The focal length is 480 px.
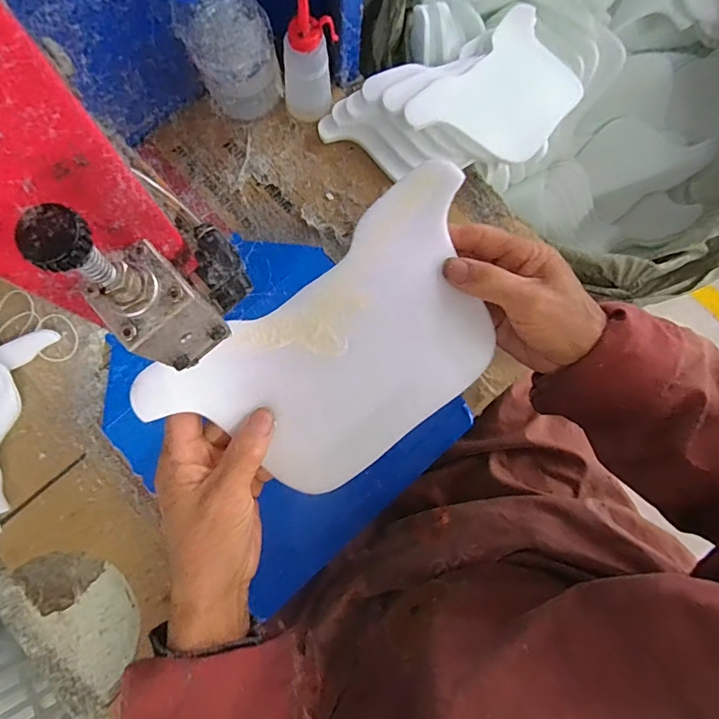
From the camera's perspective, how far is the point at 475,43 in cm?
57.7

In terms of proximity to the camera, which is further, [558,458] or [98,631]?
[558,458]

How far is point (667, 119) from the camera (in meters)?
0.685

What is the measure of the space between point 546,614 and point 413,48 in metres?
0.643

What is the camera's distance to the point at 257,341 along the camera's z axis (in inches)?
12.37

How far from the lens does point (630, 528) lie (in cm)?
49.3

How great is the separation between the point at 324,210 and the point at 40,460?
0.393 m

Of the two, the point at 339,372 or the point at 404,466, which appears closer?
the point at 339,372

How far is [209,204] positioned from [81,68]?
165 millimetres

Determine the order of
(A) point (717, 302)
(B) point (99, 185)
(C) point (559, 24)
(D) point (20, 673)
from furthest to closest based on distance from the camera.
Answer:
1. (A) point (717, 302)
2. (C) point (559, 24)
3. (D) point (20, 673)
4. (B) point (99, 185)

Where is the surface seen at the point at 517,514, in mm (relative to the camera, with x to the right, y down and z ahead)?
(159, 157, 499)

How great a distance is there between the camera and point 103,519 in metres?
0.462

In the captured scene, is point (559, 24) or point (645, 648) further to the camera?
point (559, 24)

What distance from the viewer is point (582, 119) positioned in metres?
0.668

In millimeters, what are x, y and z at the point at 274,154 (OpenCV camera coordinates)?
(-100, -237, 538)

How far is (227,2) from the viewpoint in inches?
16.26

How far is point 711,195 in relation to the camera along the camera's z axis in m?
0.664

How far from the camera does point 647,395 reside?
0.324 metres

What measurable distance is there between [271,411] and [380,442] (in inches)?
3.03

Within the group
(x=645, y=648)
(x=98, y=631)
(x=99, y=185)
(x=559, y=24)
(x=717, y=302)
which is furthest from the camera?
(x=717, y=302)

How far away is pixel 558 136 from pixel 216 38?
47.6 centimetres

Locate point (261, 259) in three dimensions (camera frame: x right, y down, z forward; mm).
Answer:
(-108, -110, 510)

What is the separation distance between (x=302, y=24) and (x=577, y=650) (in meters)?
0.542
